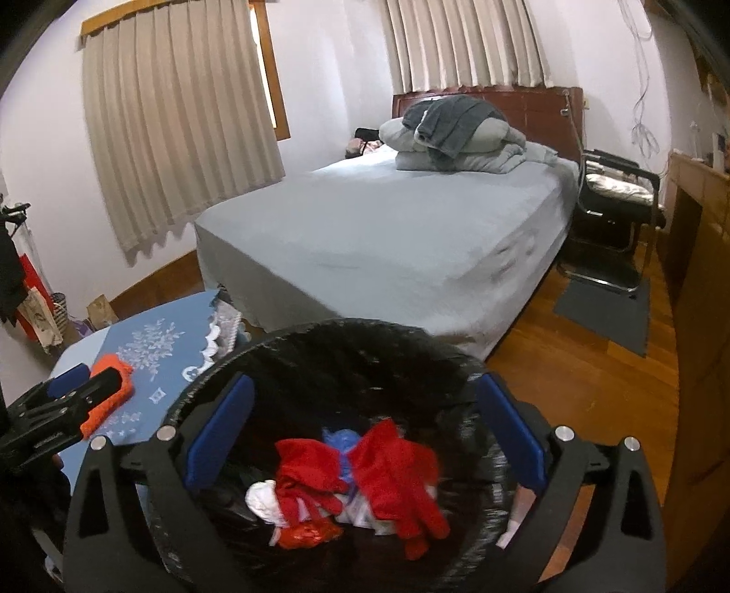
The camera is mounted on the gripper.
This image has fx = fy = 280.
Measured from the camera, the farther of the surface at (202, 470) and the surface at (429, 402) is the surface at (429, 402).
Measured from the camera, the farther of the surface at (427, 83) and the surface at (200, 120) is the surface at (427, 83).
Measured from the camera, the farther of the surface at (450, 500) and the surface at (201, 169) is the surface at (201, 169).
Looking through the camera, the surface at (470, 89) is about 5.4 feet away.
